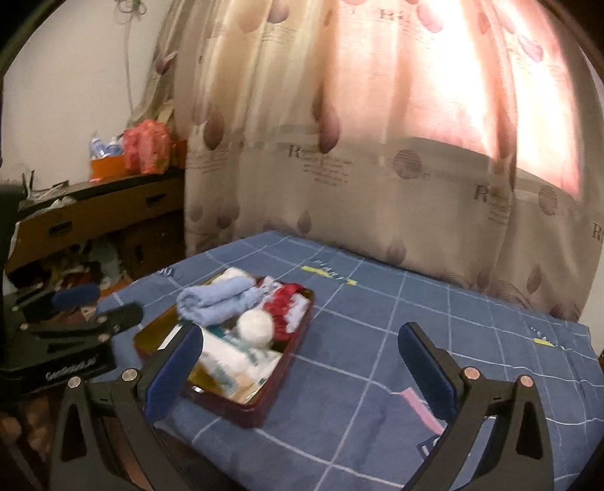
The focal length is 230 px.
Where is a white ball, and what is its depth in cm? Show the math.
Location: (256, 326)
Opposite edges: (240, 315), (272, 339)
Span in pixels = √((272 − 240)² + (339 − 315)²) = 40 px
Real span ≈ 4.5 cm
Distance = focal length × real span / span in pixels = 230 × 4.5 / 40 = 25.9 cm
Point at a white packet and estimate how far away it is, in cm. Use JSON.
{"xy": [234, 362], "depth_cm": 21.5}
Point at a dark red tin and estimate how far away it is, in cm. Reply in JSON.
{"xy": [241, 413], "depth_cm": 18.1}
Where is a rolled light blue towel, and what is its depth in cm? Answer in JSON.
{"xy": [213, 299], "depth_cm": 25.5}
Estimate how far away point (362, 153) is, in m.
0.525
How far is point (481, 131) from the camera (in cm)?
38.6
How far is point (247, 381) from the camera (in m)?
0.214
